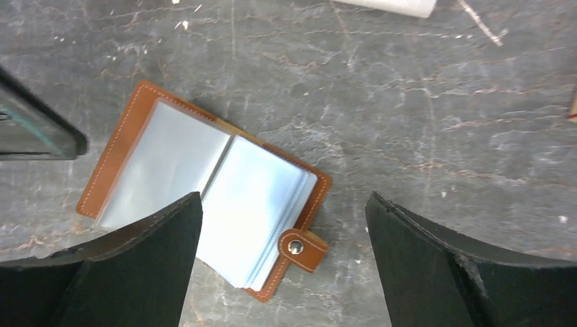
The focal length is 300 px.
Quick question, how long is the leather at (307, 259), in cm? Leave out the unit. 3.1
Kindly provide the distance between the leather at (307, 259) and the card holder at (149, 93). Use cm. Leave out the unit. 15.6
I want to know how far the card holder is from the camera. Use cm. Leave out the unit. 20.2
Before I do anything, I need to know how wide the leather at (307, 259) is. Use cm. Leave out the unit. 2.2
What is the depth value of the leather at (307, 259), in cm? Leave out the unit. 19.5
